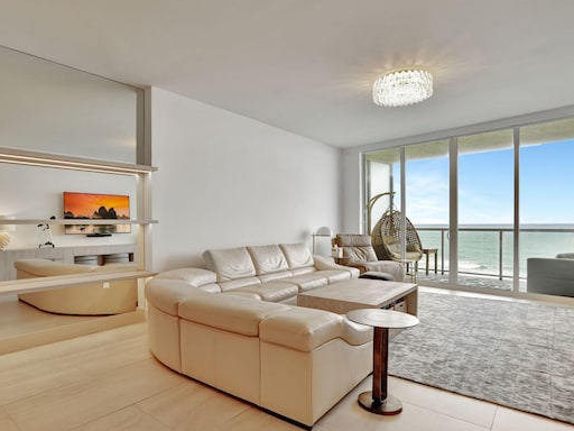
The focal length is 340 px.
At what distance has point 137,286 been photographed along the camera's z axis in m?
3.89

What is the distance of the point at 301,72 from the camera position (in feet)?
11.7

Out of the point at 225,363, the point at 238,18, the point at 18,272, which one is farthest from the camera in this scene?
the point at 18,272

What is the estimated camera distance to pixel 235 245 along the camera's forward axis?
4.90m

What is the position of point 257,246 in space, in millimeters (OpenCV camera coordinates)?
(-440, 442, 4865)

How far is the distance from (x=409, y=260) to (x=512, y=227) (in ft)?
5.33

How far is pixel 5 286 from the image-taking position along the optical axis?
280 centimetres

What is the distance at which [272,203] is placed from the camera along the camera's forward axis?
18.3ft

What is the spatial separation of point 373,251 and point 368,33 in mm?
4247

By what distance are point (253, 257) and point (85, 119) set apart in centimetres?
298

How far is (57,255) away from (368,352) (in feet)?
12.4

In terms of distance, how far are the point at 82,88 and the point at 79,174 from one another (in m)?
2.63

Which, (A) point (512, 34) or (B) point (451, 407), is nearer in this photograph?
(B) point (451, 407)

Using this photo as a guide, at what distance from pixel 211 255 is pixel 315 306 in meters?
1.42

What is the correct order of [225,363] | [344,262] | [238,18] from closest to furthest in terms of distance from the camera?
1. [225,363]
2. [238,18]
3. [344,262]

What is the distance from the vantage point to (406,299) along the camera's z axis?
13.4 ft

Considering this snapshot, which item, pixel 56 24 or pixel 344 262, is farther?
pixel 344 262

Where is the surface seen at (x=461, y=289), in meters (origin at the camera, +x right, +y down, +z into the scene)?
(2.90, 1.23, 5.98)

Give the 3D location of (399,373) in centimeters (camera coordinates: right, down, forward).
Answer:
(84, 119, 267)

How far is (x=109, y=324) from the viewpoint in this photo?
140 inches

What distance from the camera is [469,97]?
14.7 feet

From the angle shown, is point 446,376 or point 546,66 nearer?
point 446,376

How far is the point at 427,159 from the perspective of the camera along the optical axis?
649 centimetres
